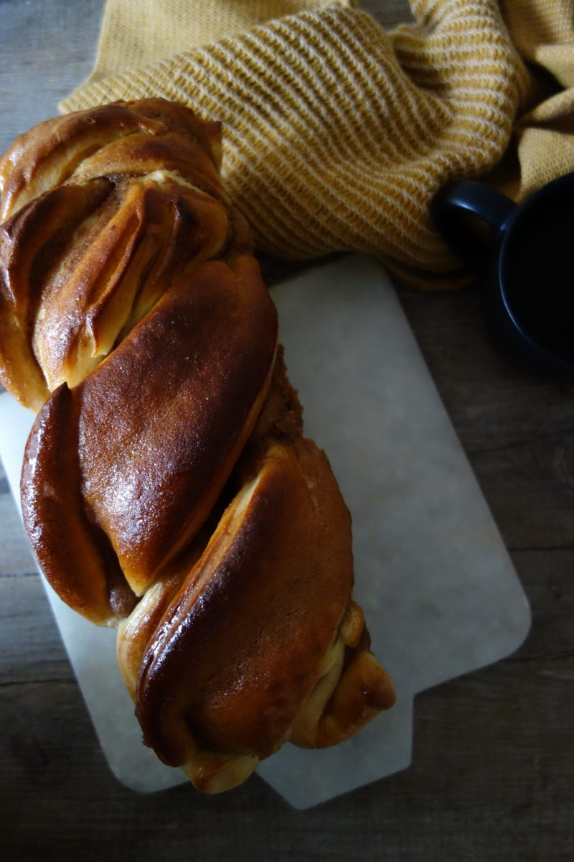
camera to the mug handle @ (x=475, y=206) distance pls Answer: about 36.8 centimeters
